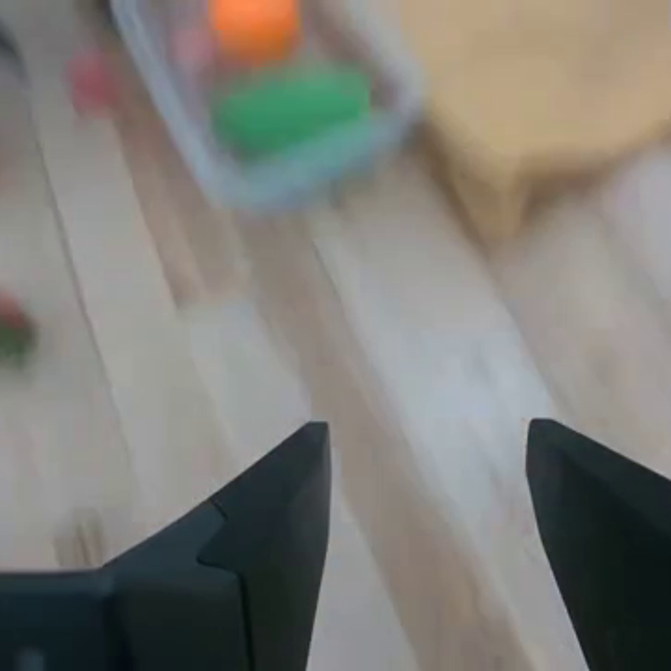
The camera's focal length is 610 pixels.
In the wrist camera view, aligning the jaws with the orange toy fruit at [265, 40] takes a move of 7.3 centimetres to the left and 9.5 centimetres up.
The fingertips would come level with the orange toy fruit at [265, 40] after a forward move of 28.7 centimetres.
